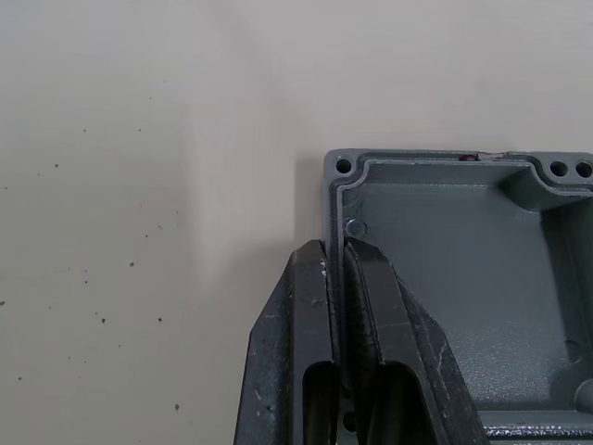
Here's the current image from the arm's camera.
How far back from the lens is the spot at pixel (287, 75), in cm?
approx. 12.0 centimeters
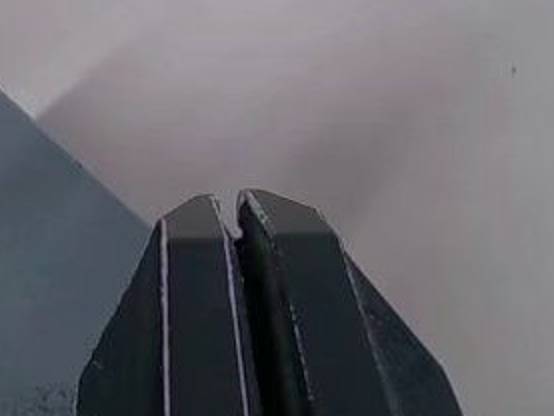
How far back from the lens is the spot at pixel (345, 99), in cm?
approx. 18.6 centimeters
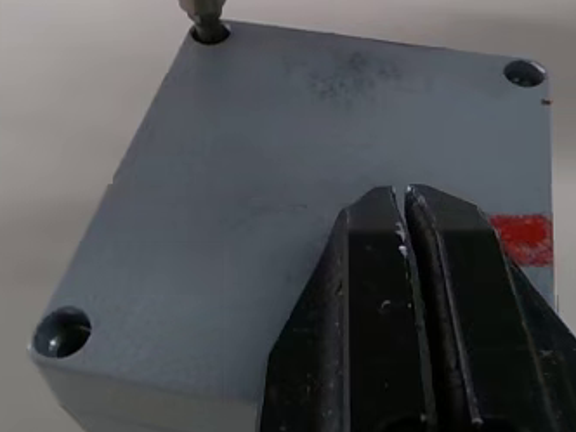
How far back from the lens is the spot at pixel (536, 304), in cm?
approx. 6.9 centimeters
